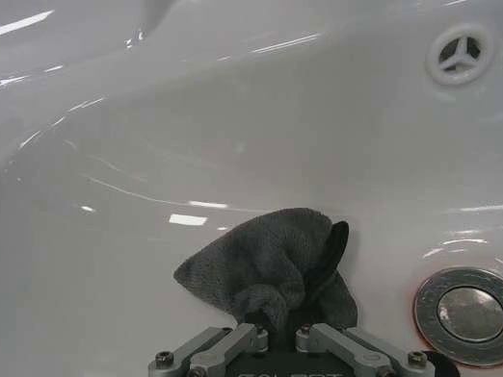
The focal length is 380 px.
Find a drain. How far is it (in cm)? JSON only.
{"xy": [472, 316], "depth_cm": 21.7}
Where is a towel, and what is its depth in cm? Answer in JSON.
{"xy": [268, 265], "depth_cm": 20.9}
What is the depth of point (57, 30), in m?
0.285
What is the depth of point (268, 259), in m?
0.210
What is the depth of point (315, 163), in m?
0.239
